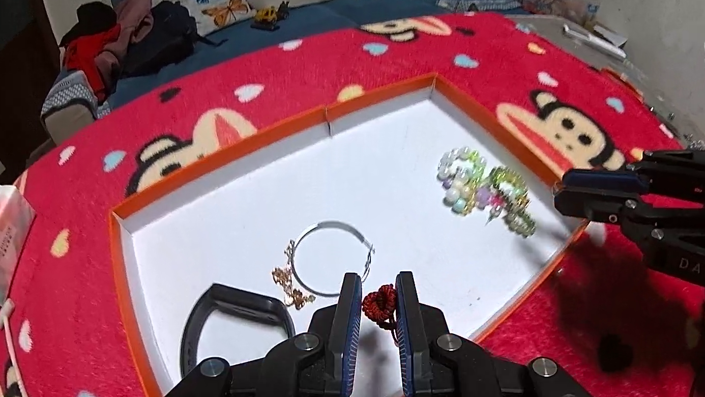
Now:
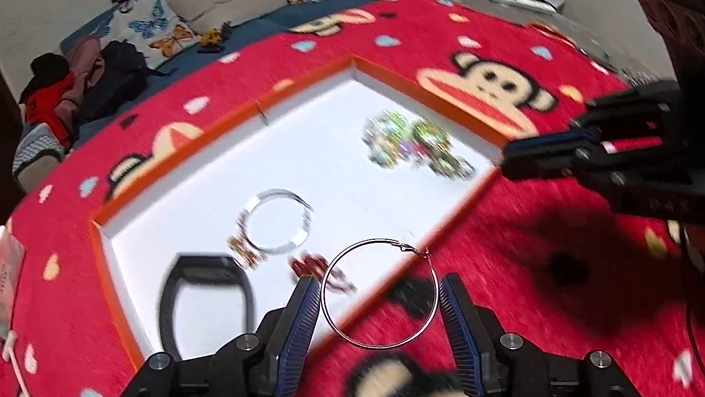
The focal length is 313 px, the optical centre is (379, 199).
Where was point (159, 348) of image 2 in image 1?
[177, 376]
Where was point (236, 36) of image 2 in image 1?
[293, 18]
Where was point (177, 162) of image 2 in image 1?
[222, 162]
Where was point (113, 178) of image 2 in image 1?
[142, 158]
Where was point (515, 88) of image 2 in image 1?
[590, 142]
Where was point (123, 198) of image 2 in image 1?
[152, 191]
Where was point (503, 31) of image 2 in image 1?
[580, 73]
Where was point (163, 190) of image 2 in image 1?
[199, 190]
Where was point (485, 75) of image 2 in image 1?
[563, 122]
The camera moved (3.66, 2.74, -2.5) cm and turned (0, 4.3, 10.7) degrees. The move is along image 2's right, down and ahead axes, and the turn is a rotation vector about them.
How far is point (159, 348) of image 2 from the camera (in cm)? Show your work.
Same point in image 1: (177, 376)
Lens distortion: too large to triangulate
Estimated depth ≈ 14.9 cm
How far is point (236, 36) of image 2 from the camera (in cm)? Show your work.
Same point in image 1: (293, 18)
Lens distortion: too large to triangulate
Estimated depth ≈ 121.1 cm
